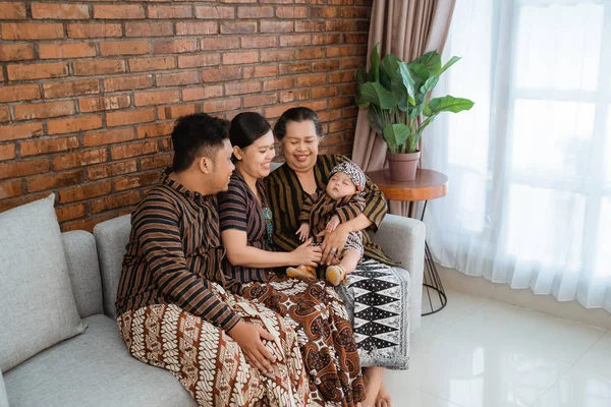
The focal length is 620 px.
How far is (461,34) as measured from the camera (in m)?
3.37

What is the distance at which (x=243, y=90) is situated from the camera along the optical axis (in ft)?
9.84

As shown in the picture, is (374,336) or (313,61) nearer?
(374,336)

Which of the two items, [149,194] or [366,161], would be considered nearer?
[149,194]

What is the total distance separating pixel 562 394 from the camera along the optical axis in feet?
8.57

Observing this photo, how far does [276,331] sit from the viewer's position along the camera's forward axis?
82.9 inches

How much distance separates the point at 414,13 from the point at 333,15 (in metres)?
0.45

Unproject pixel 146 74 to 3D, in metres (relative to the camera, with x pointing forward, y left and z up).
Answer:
(2.58, 0.67, 0.54)

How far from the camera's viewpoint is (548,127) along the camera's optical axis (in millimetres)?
3141

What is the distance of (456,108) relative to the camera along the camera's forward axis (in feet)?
10.2

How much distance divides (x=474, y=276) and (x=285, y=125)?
1587 millimetres

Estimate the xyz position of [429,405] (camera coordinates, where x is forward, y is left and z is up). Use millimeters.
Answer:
(2543, -509, -832)

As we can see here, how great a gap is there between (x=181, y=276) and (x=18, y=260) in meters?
0.51

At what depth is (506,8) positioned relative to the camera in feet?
10.4

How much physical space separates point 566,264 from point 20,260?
8.40 feet

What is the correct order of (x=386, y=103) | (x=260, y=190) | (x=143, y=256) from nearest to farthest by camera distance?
(x=143, y=256), (x=260, y=190), (x=386, y=103)

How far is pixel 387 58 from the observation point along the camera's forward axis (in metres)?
3.24

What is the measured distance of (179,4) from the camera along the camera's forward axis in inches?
104

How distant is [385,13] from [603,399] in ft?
7.46

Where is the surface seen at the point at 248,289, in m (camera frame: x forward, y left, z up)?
(2.36, 0.22, -0.33)

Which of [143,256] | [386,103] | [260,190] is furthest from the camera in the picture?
[386,103]

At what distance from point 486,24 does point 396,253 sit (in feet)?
4.51

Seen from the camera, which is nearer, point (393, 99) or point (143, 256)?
point (143, 256)
